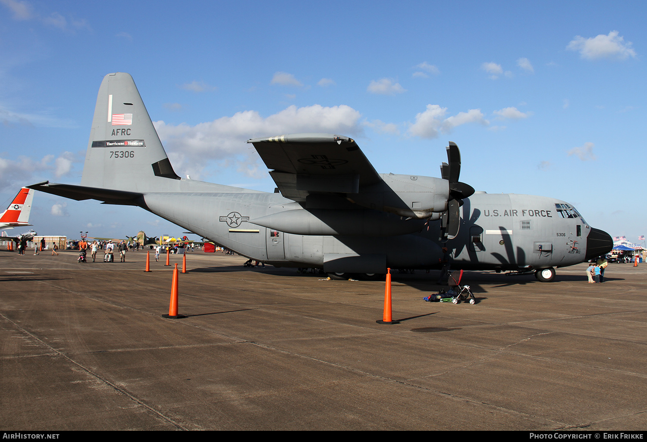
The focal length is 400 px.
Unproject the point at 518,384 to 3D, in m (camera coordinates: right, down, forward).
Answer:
(2.12, 1.79, 4.40)

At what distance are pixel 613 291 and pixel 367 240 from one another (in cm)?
939

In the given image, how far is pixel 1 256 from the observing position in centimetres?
3678

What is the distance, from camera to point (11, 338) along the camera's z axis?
19.5 ft

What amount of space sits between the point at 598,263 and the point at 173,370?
64.8 ft

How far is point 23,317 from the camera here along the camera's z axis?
7664 millimetres

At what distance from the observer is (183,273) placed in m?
20.6

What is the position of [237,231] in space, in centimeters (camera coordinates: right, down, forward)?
(-374, 48, 1752)

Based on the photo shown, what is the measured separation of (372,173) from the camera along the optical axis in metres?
12.3

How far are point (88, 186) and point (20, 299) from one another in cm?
796

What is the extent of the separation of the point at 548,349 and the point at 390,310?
2.77m

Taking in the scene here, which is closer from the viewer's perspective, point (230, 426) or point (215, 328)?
point (230, 426)

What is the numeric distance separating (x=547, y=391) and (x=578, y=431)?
40.2 inches

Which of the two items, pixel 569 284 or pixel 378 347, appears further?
pixel 569 284

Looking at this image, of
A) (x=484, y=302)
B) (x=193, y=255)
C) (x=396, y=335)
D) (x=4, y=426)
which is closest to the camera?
(x=4, y=426)

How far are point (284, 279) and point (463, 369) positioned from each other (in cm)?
1340

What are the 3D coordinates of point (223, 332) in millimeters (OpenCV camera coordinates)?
(-1686, 1882, 6832)

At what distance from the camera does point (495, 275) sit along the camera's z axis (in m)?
23.5

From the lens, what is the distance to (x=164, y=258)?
44.6m

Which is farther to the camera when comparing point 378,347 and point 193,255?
point 193,255

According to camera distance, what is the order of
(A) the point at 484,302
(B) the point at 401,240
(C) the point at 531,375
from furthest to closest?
(B) the point at 401,240
(A) the point at 484,302
(C) the point at 531,375

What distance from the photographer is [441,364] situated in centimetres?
516

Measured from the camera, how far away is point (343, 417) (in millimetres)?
3438
